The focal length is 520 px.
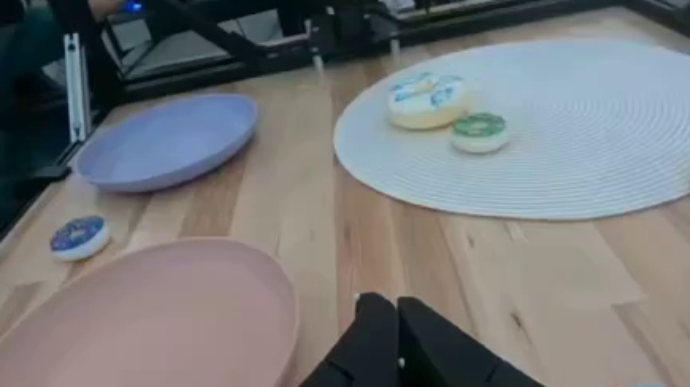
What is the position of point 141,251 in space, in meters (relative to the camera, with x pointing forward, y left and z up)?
(0.367, 0.146, -0.042)

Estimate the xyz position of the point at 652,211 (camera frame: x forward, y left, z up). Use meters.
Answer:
(0.337, -0.205, -0.012)

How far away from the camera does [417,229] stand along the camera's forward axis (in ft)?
1.215

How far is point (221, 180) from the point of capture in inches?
19.48

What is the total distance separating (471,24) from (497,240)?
460 mm

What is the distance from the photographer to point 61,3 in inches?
26.60

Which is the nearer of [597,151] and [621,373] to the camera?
[621,373]

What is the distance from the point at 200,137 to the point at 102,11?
34.5 cm

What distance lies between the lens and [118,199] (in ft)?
1.654

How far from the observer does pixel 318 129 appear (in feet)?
1.808

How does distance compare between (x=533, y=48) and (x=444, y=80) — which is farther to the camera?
(x=533, y=48)

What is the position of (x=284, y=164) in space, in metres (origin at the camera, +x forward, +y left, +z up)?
(0.498, 0.058, 0.028)

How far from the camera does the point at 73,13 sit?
68.6cm

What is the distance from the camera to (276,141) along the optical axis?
545 millimetres

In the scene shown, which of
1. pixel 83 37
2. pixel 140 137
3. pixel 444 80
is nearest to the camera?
pixel 444 80

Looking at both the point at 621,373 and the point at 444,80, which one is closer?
the point at 621,373

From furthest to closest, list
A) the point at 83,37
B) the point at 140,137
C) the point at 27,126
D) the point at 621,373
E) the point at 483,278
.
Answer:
1. the point at 27,126
2. the point at 83,37
3. the point at 140,137
4. the point at 483,278
5. the point at 621,373

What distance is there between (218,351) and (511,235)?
20.4 cm

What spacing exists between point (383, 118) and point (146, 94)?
0.394 metres

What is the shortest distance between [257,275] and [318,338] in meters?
0.066

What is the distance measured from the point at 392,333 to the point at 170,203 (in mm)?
425

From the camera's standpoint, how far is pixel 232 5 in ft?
3.420

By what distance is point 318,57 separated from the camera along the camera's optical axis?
0.714m
